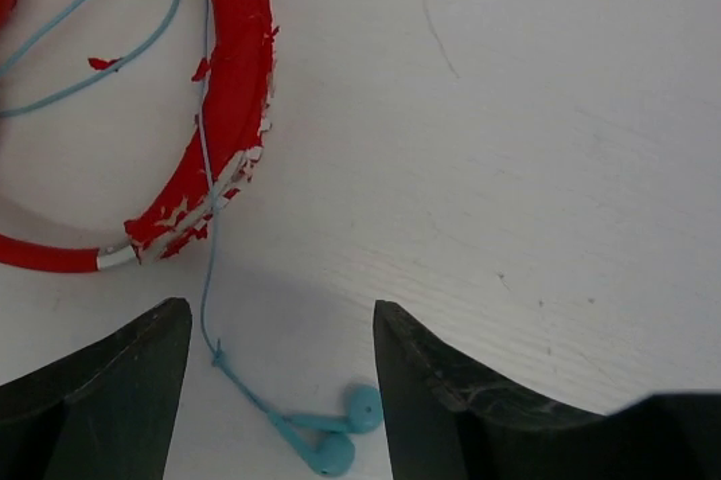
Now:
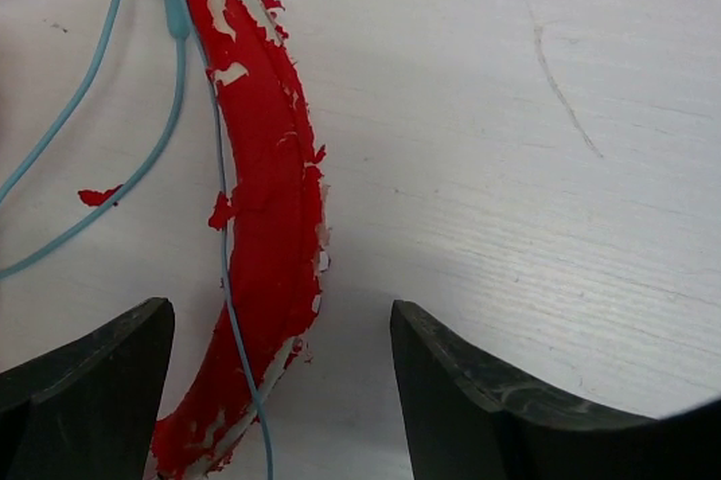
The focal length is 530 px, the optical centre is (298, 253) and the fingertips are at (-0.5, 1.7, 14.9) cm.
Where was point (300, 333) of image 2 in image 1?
[248, 149]
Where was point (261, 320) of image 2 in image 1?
[223, 137]
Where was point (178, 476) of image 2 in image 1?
[146, 244]
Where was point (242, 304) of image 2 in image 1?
[210, 125]
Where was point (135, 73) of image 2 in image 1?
out of view
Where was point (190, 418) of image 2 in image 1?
[161, 204]
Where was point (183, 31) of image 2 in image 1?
out of view
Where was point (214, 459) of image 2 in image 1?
[175, 234]
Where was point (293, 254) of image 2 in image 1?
[250, 93]
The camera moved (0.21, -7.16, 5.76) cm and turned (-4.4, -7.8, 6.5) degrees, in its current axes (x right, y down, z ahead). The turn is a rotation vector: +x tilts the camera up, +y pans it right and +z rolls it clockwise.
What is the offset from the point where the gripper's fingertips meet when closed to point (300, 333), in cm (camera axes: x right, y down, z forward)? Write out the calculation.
Same point in image 1: (248, 149)
Lens distortion: small
Corrected for the turn = (248, 149) rotated by (4.4, 7.8, -6.5) degrees = (306, 109)
Shift in y = 109 - 333 = -224 px
Pixels from centre = 109 - 253 = -144 px
Depth = (focal length × move down - pixels from centre × move ahead) / shift = (530 × (-7.16) - (-144) × 5.76) / (-224) = (-3794.8 - (-829.44)) / (-224) = -2965.36 / (-224) = 13.2 cm
Right of the camera = (x - centre x) × depth / focal length = (300 - 298) × 13.2 / 530 = 0.0 cm
Down from the camera = (y - centre y) × depth / focal length = (333 - 253) × 13.2 / 530 = 2.0 cm
From the fingertips = (right, down, depth) - fingertips = (0.0, 2.0, 13.2) - (-0.5, 1.7, 14.9) = (0.5, 0.3, -1.7) cm
Would closing now pinch that exact spot? maybe
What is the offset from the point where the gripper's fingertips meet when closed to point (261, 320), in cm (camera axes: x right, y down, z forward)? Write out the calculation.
Same point in image 1: (223, 137)
Lens distortion: small
Corrected for the turn = (223, 137) rotated by (4.4, 7.8, -6.5) degrees = (280, 100)
Shift in y = 100 - 320 = -220 px
Pixels from centre = 100 - 253 = -153 px
Depth = (focal length × move down - pixels from centre × move ahead) / shift = (530 × (-7.16) - (-153) × 5.76) / (-220) = (-3794.8 - (-881.28)) / (-220) = -2913.52 / (-220) = 13.2 cm
Right of the camera = (x - centre x) × depth / focal length = (261 - 298) × 13.2 / 530 = -0.9 cm
Down from the camera = (y - centre y) × depth / focal length = (320 - 253) × 13.2 / 530 = 1.7 cm
From the fingertips = (right, down, depth) - fingertips = (-0.9, 1.7, 13.2) - (-0.5, 1.7, 14.9) = (-0.4, 0.0, -1.7) cm
Would closing now pinch that exact spot? maybe
